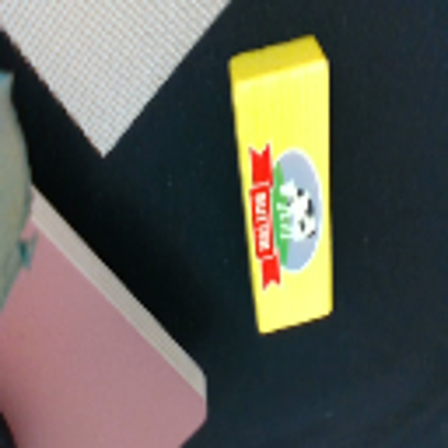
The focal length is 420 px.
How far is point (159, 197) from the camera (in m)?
0.173
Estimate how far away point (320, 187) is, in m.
0.152
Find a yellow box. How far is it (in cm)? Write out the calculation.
Location: (278, 92)
Endpoints: (241, 184), (325, 183)
Span in pixels = sqrt((325 - 241)^2 + (184 - 183)^2) = 84 px
Physical span ≈ 3.0 cm
Depth = focal length * physical span / span in pixels = 420 * 3.0 / 84 = 15.0 cm
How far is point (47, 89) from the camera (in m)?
0.160
